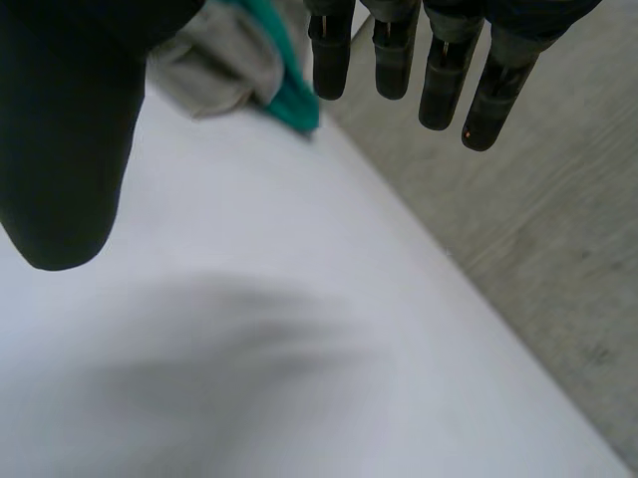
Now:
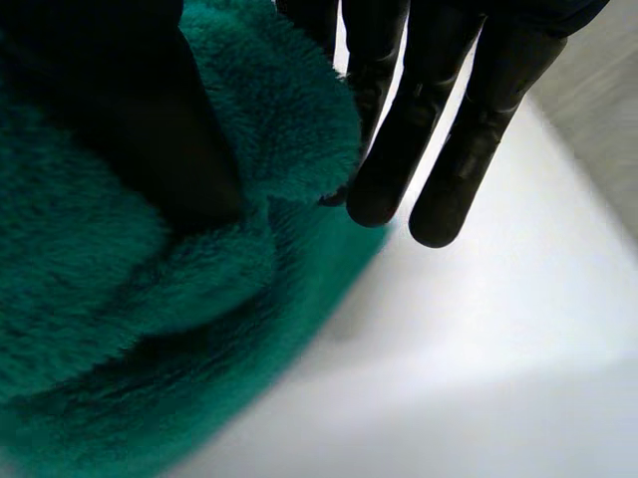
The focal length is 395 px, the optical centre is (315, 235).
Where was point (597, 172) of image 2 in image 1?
[512, 316]
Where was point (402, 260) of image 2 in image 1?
[443, 459]
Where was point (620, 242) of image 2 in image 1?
[543, 375]
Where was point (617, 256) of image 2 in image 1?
[547, 391]
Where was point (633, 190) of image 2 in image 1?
[541, 331]
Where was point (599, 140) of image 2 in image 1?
[508, 292]
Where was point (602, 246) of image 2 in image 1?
[536, 385]
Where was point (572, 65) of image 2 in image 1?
[477, 234]
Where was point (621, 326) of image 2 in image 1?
[574, 462]
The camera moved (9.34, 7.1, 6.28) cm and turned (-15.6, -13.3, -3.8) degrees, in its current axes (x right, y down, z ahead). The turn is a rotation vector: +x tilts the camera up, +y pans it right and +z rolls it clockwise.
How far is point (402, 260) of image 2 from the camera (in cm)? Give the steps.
Match in image 1: (443, 459)
Lens distortion: small
With the camera's turn undone = (443, 459) rotated by (15.6, 13.3, 3.8) degrees = (521, 358)
Shift in x = 521 - 402 = 119 px
Pixels from centre = 521 - 315 = 206 px
Depth = (focal length * move right - pixels from centre * move ahead) / shift = (395 * 9.34 - 206 * 6.28) / 119 = (3689.3 - 1293.68) / 119 = 2395.62 / 119 = 20.1 cm
